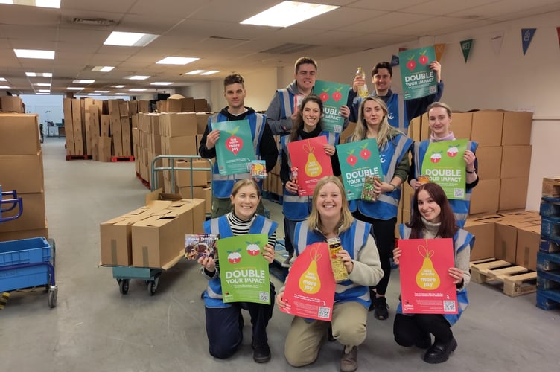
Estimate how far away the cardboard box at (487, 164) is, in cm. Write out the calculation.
Edge pixels: (489, 146), (489, 179)
Real size ≈ 32.5 cm
Apparent size = 179 - 146 = 33 px
Focal length ≈ 430 px
Depth = focal length * real size / apparent size = 430 * 32.5 / 33 = 423.5 cm
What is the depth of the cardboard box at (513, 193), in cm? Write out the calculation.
Edge pixels: (513, 177), (513, 210)
Real size ≈ 33.7 cm
Apparent size = 210 - 177 = 33 px
Depth = focal length * real size / apparent size = 430 * 33.7 / 33 = 439.1 cm
